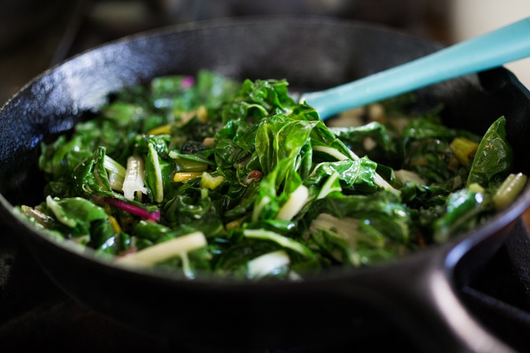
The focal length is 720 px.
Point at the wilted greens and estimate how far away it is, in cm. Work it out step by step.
Location: (265, 179)
Edges: (20, 206), (523, 182)
Apparent size = √((523 − 20)² + (206 − 182)²) = 504 px
True size ≈ 24.0 cm
Distance from the camera = focal length × true size ÷ apparent size = 720 × 24.0 ÷ 504 = 34.3 cm
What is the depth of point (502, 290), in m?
0.343
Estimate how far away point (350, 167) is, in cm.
33.6
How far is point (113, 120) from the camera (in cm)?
44.1
